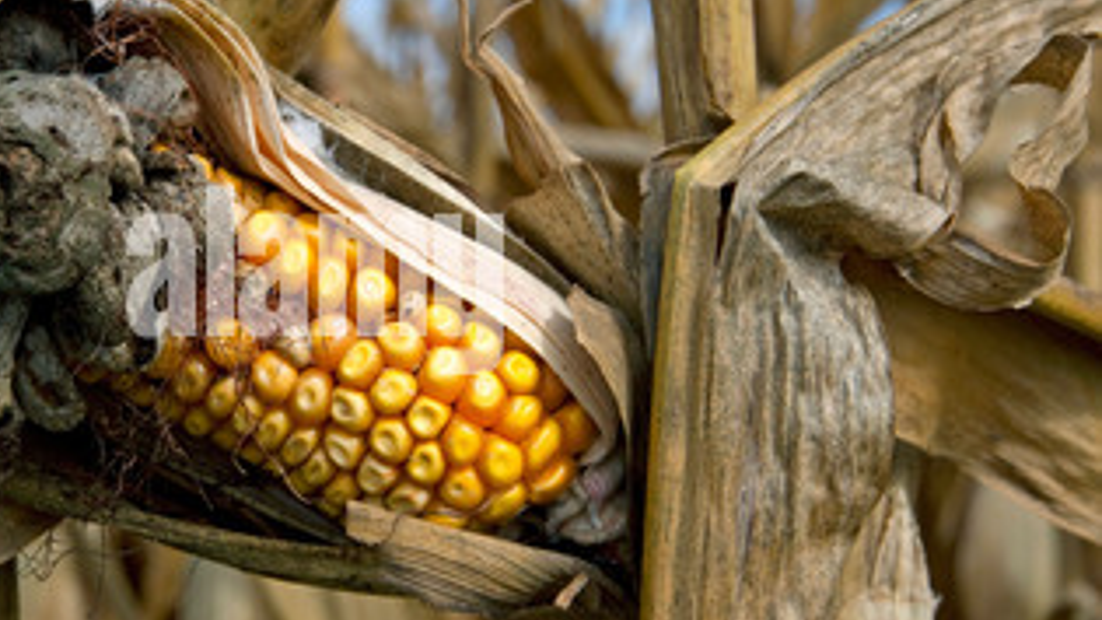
How far does the corn husk @ (278, 138) sit from the corn cob @ (365, 383)? Reply in plain English.

Just about 5.5 cm.

Estimate the camera's range to the corn husk @ (278, 138). Reply in plain English.

I'd say 50.5 cm.

What is the depth value of the corn cob @ (365, 383)? Reply in plain English.

Roughly 50.4 cm.

If you stretched a string from the spot at pixel (676, 274) straight to the spot at pixel (743, 408), how long would it be? Reply in plain English.

Around 3.2 cm, point to point.

Roughly how far is the spot at pixel (505, 288) from the spot at pixel (99, 432) in the actual scene? Reply in plain English.

My estimate is 9.3 cm.

Could you check if the spot at pixel (676, 274) is closer to the camera than 80 cm?

Yes

Depth reading at the spot at pixel (743, 408)? Reply in plain English.

Looks like 51.0 cm.

